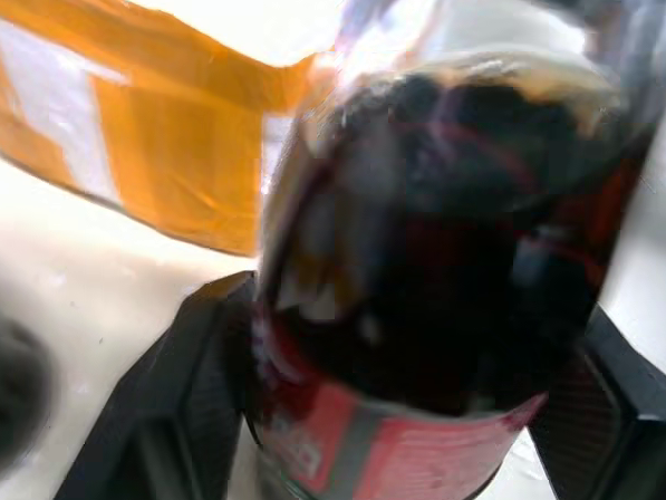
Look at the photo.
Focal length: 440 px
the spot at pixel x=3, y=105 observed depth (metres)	0.169
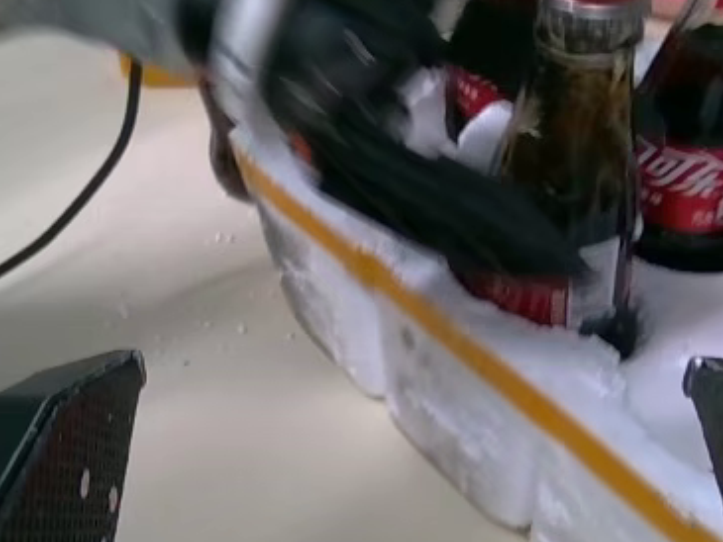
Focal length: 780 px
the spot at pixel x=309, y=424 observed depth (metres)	0.331
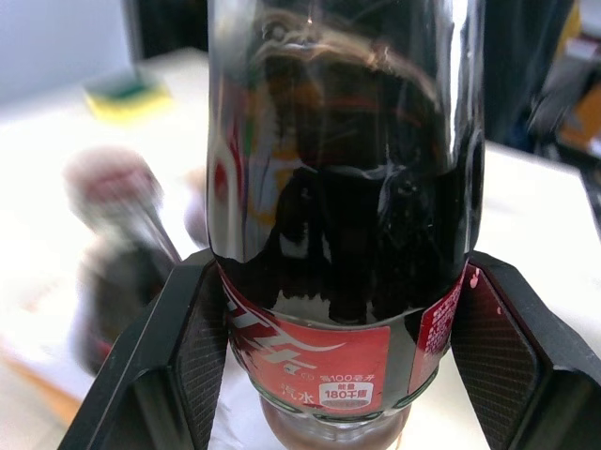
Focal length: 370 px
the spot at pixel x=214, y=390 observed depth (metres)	0.076
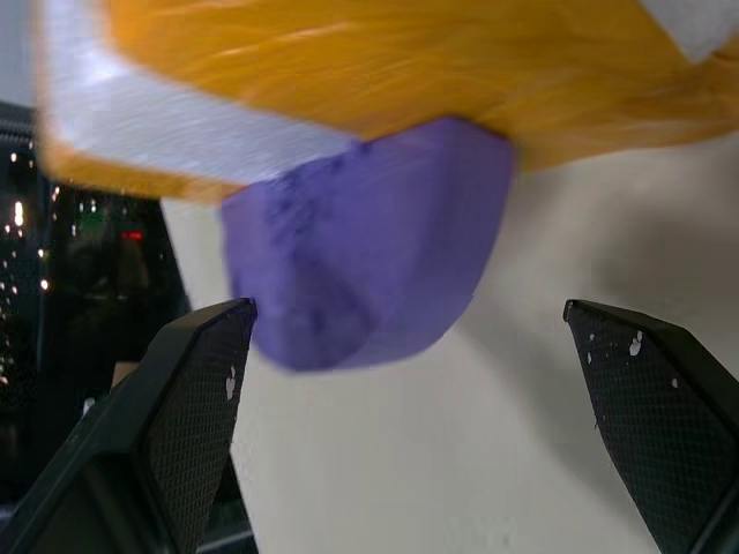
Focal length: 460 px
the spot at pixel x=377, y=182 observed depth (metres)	0.094
